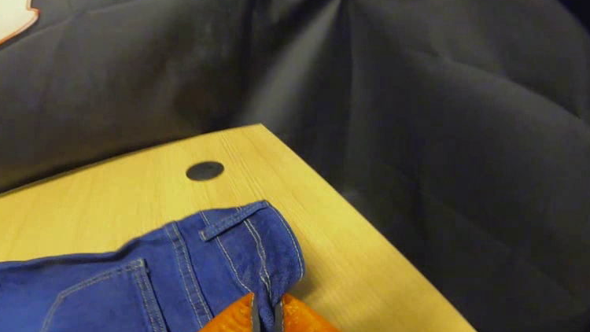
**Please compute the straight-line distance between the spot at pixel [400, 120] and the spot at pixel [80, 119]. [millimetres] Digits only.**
615

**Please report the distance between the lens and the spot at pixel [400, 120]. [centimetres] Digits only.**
54.1

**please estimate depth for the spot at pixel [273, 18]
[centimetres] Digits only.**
36.5

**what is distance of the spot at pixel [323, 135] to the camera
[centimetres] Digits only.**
59.1

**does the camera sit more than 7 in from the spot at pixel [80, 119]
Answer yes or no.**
Yes

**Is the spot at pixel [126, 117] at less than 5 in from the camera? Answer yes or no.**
No

